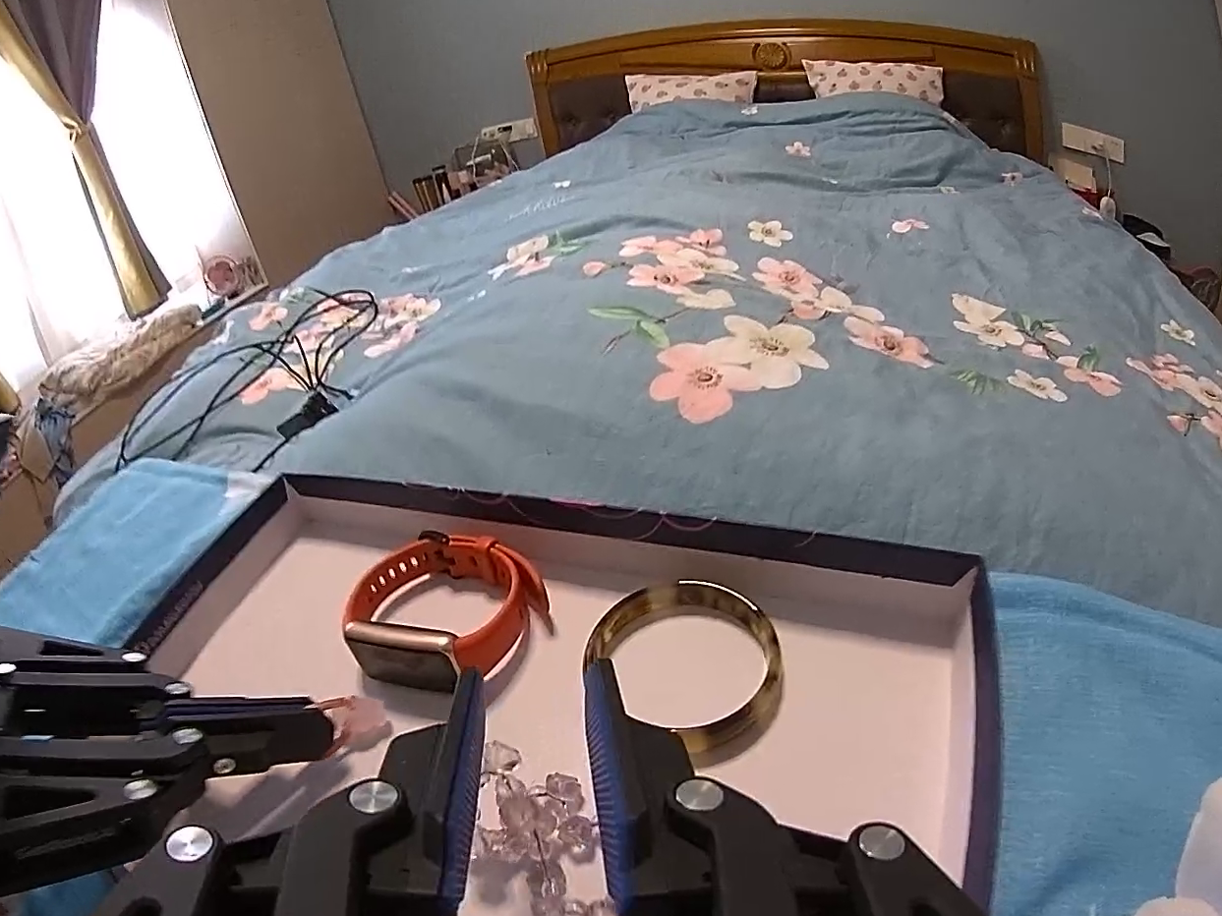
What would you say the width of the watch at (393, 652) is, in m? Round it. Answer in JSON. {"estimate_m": 0.07}
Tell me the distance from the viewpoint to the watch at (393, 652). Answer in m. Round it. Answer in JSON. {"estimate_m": 0.19}
